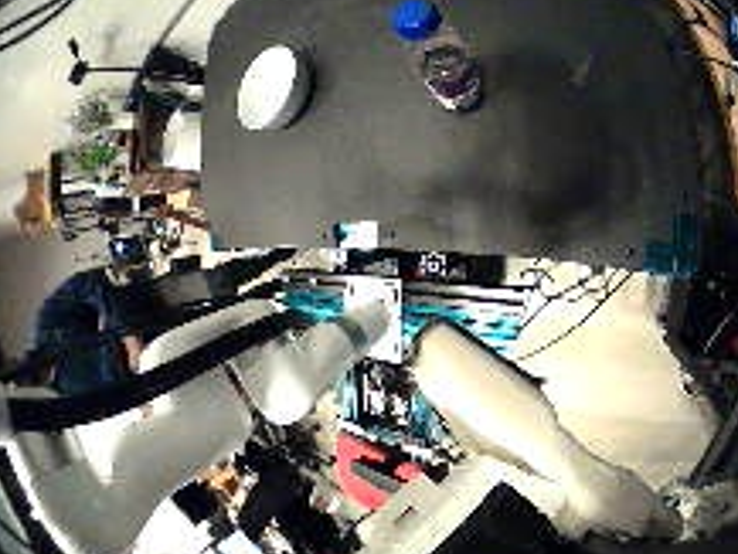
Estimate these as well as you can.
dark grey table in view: 1
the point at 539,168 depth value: 309 mm
